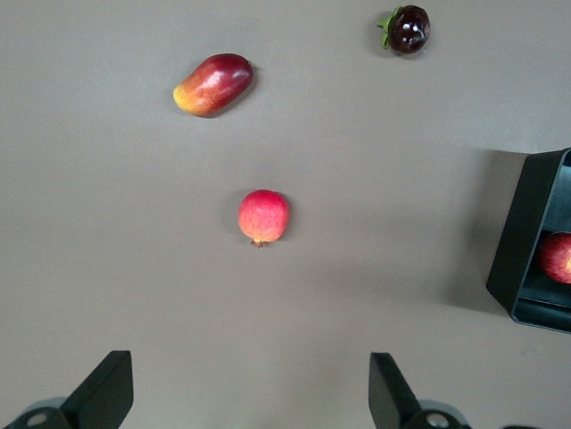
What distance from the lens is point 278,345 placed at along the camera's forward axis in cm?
68.8

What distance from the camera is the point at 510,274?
0.579 m

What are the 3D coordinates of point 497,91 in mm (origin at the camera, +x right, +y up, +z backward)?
(314, 182, -603)

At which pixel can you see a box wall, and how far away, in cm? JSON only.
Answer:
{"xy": [522, 237], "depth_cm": 56.8}

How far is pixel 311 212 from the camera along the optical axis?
64.7 centimetres

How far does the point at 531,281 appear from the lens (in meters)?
0.643

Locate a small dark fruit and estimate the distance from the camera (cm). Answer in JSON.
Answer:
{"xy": [408, 28], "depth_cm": 54.8}

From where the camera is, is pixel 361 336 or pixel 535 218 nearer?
pixel 535 218

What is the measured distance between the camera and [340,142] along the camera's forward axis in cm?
62.6

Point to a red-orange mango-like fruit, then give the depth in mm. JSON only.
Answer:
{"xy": [212, 83], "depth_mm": 569}

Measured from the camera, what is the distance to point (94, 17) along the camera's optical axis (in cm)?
61.6

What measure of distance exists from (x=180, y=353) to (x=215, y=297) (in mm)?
126

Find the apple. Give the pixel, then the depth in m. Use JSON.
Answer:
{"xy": [569, 257], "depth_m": 0.570}

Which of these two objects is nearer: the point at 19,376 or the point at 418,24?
the point at 418,24

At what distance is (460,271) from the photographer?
650mm

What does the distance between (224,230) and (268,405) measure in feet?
1.064

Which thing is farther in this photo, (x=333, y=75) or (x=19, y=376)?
(x=19, y=376)

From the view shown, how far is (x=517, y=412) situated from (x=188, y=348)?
1.885 ft

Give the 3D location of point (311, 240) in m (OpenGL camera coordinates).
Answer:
(0.042, -0.041, -0.654)

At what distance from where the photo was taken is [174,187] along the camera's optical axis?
654 mm

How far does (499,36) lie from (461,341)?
474 millimetres

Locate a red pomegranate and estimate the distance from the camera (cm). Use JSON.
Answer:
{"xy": [264, 218], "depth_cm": 58.3}
